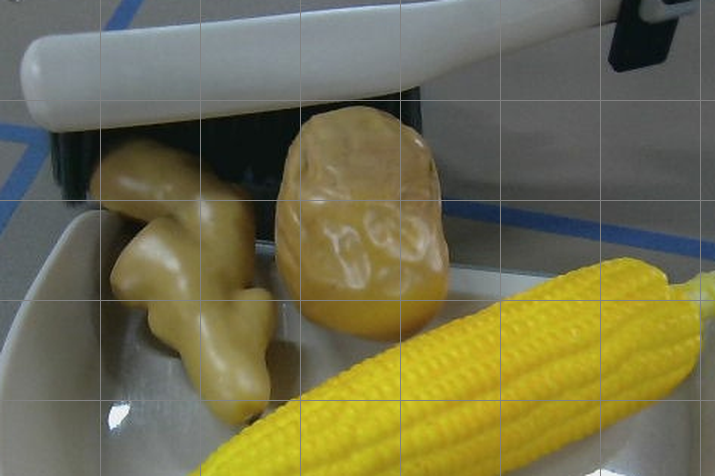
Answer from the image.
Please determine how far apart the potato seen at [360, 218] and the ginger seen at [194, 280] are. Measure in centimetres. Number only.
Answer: 5.6
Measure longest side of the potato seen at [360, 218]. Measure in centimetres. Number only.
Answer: 7.1
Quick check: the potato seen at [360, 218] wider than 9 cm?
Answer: No
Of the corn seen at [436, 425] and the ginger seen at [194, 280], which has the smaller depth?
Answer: corn
